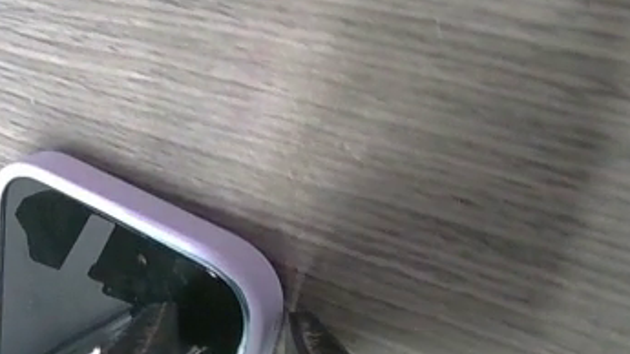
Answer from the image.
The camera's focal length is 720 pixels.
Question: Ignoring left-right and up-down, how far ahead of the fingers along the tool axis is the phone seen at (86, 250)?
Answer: 0.7 inches.

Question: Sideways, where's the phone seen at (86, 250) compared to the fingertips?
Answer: Left: 1.2 inches.

